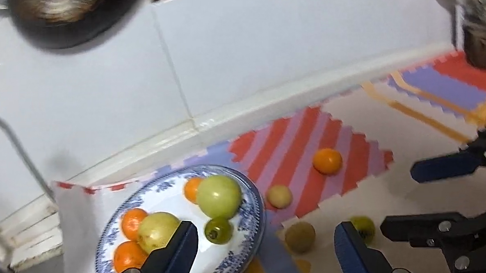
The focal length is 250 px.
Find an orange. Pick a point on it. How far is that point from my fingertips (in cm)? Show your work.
Where the fingertips would meet: pixel (265, 226), depth ~ 13.1 cm
Orange: pixel (326, 160), depth ~ 28.4 cm
Forward = object depth - fingertip depth = 28.4 - 13.1 = 15.3 cm
Right of the fingertips ~ 7.0 cm
Down from the fingertips ~ -3.5 cm
Distance = sqrt(forward**2 + right**2 + down**2) = sqrt(15.3**2 + 7.0**2 + (-3.5)**2) = 17.2 cm
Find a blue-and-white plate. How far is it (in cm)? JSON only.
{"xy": [219, 265], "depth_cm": 21.7}
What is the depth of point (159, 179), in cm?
34.6
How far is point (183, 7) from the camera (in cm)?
28.3
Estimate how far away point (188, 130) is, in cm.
37.5
